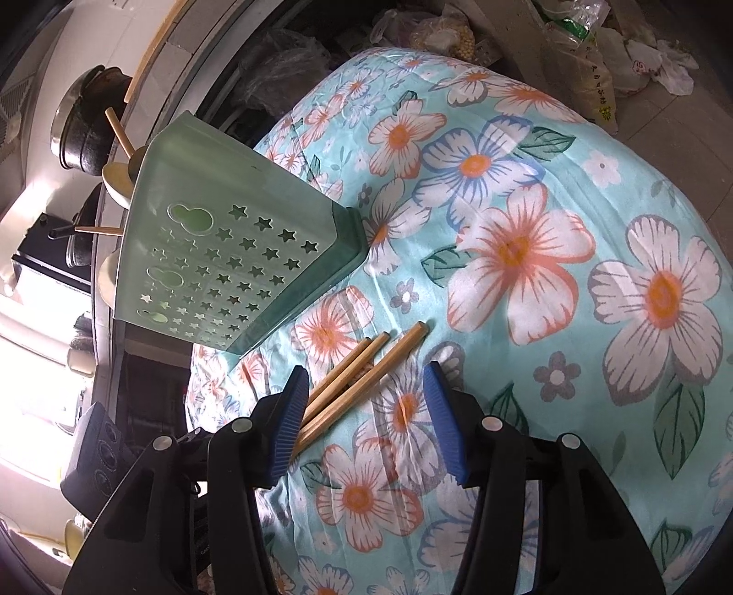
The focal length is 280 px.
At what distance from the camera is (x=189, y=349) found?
0.96 m

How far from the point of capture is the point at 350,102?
23.8 centimetres

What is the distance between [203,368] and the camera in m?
0.32

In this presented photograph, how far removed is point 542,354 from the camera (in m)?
0.09

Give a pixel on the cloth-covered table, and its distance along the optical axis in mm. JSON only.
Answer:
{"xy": [572, 229], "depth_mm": 89}

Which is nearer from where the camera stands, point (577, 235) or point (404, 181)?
point (577, 235)

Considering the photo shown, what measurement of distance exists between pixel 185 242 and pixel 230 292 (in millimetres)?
56

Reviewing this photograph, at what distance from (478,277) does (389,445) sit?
89 millimetres

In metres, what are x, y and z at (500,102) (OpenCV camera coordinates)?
(0.082, -0.120, 0.122)

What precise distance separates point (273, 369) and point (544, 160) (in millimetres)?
226

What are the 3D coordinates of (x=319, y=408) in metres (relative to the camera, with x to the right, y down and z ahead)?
(-0.027, 0.064, 0.161)

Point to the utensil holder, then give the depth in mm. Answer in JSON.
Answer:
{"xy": [229, 256], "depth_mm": 161}

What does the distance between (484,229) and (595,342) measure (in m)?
0.07

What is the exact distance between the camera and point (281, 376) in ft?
0.67

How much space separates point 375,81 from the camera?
0.22 m

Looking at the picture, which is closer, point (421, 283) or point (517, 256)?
point (517, 256)

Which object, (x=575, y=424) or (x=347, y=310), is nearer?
(x=575, y=424)

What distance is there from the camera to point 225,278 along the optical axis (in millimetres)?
176

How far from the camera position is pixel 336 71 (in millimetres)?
311
